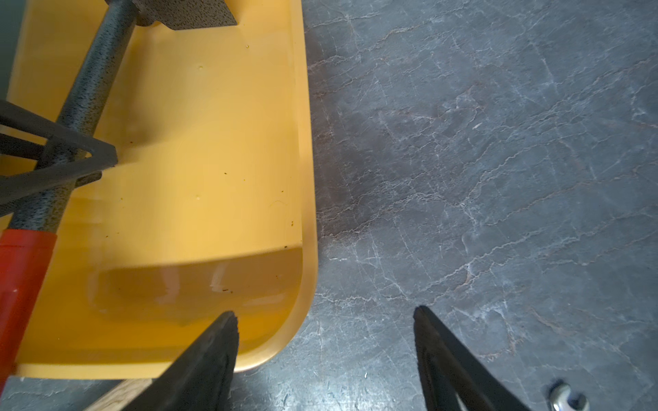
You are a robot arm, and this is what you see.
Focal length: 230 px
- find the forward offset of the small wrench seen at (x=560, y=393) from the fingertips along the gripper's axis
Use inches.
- around 0.8 in
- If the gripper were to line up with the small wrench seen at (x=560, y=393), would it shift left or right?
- right
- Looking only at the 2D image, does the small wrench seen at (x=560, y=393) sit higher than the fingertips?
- no
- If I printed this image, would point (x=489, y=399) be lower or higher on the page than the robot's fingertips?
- lower
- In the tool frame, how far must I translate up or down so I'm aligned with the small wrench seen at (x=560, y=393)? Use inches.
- down 3.4 in
